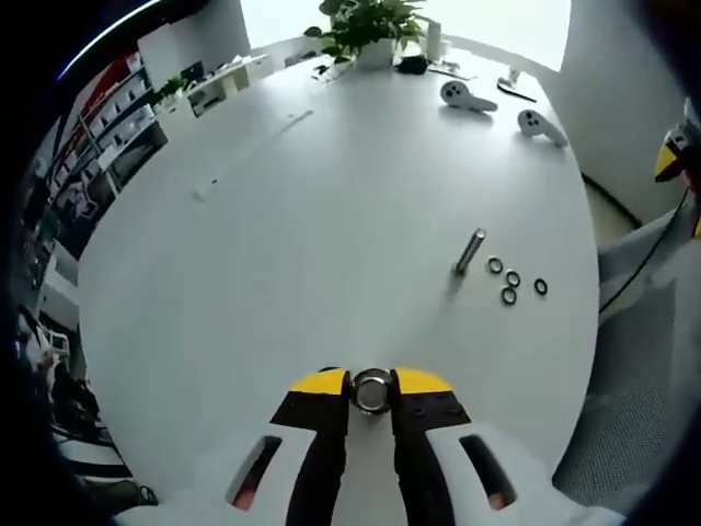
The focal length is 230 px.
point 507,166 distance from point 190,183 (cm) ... 55.3
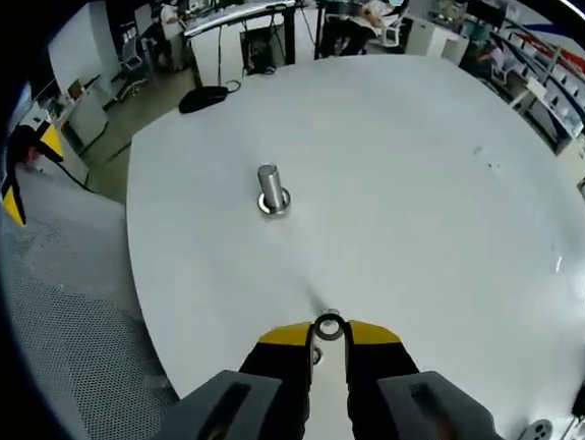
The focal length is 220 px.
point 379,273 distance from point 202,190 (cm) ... 23.7
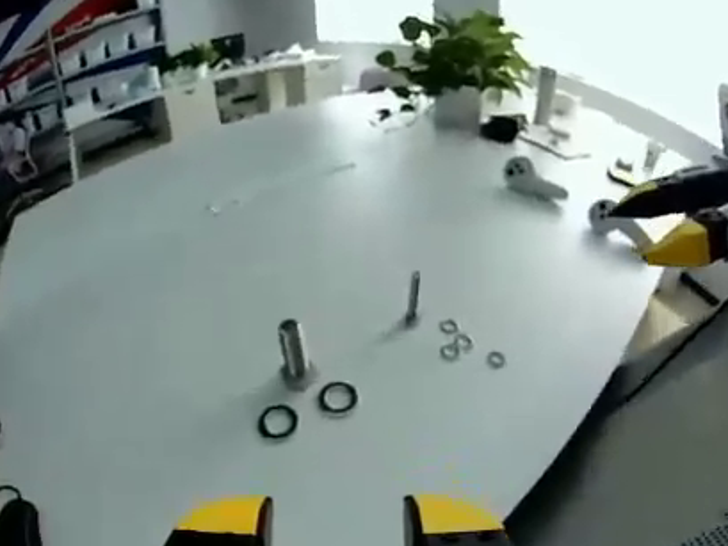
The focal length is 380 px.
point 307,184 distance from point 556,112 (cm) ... 123.0
